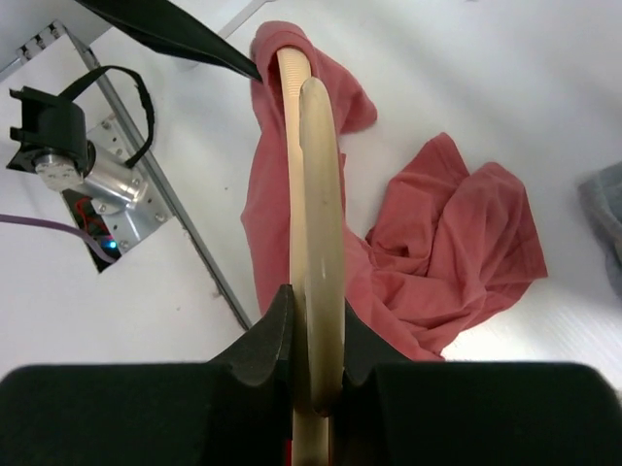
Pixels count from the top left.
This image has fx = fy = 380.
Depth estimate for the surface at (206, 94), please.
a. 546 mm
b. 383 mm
a

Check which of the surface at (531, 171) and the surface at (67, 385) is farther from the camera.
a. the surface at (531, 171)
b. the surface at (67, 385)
a

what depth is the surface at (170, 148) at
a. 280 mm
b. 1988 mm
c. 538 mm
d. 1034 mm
c

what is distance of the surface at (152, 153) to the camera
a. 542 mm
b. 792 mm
a

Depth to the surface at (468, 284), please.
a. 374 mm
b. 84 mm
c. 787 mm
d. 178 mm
a

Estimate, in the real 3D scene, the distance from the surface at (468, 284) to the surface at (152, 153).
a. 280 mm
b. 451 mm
b

